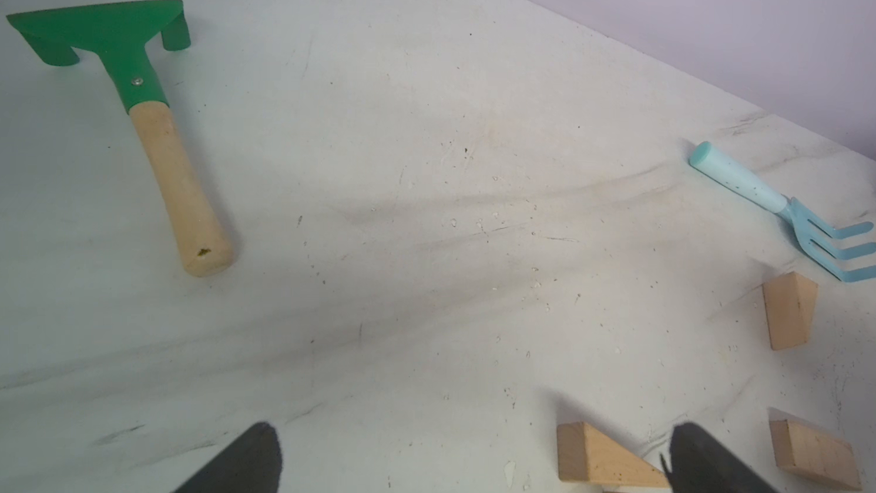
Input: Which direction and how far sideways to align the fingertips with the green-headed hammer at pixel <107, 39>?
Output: In the left-right direction, the green-headed hammer at pixel <107, 39> is displaced from the claw by 19.5 cm to the left.
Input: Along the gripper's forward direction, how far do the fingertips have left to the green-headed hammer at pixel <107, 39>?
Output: The approach depth from the fingertips to the green-headed hammer at pixel <107, 39> is about 16.3 cm.
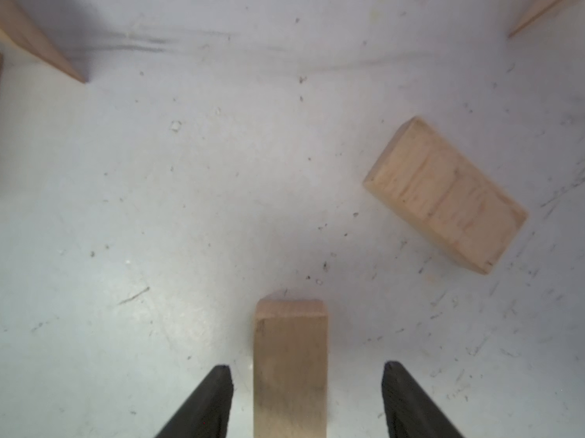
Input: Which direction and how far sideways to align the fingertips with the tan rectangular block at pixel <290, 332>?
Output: In the left-right direction, the tan rectangular block at pixel <290, 332> is displaced from the claw by 0.6 cm to the left.
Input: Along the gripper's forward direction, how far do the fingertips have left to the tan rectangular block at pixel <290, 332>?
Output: The approach depth from the fingertips to the tan rectangular block at pixel <290, 332> is about 0.8 cm.
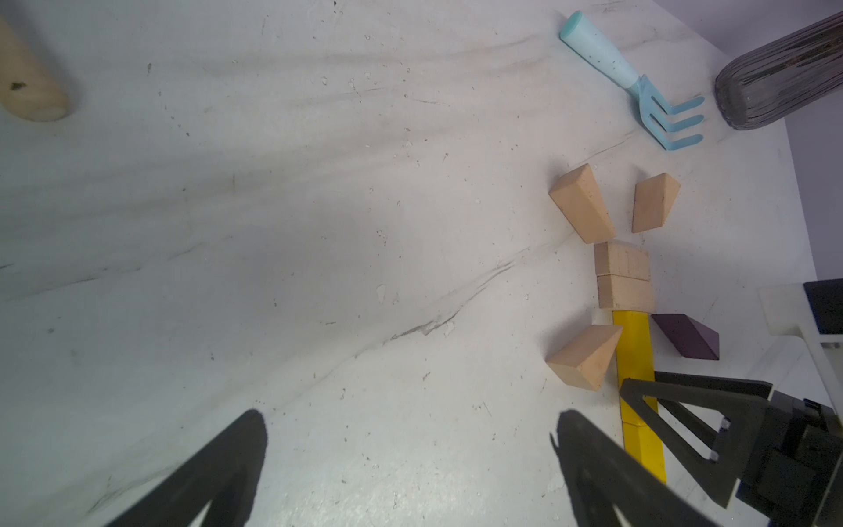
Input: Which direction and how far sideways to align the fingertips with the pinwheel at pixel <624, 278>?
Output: In the left-right direction, the pinwheel at pixel <624, 278> is displaced from the claw by 19.6 cm to the right.
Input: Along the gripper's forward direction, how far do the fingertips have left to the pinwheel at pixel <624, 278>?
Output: The approach depth from the fingertips to the pinwheel at pixel <624, 278> is about 17.6 cm.
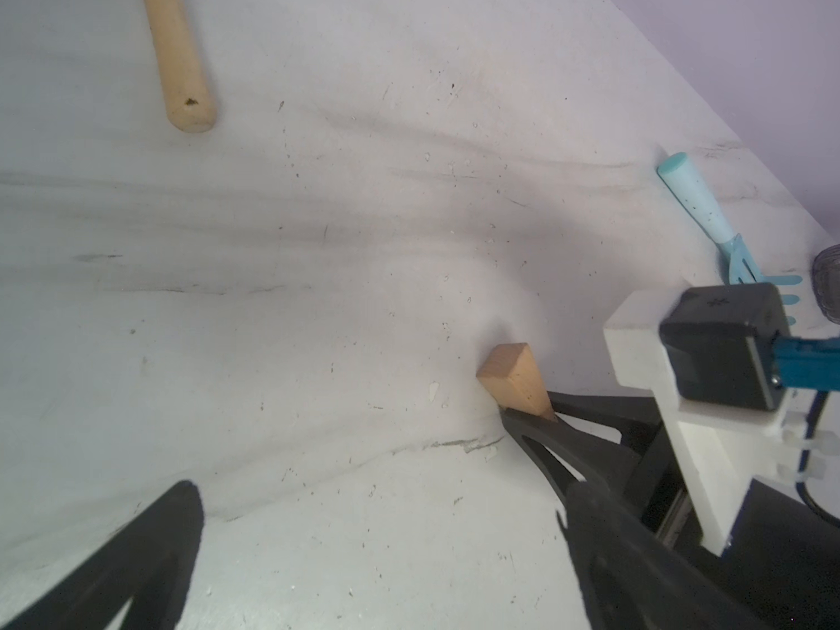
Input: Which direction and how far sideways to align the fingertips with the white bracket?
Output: In the left-right direction, the white bracket is displaced from the claw by 11.0 cm to the right.
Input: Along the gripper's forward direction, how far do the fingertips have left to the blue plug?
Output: The approach depth from the fingertips to the blue plug is about 3.3 cm.
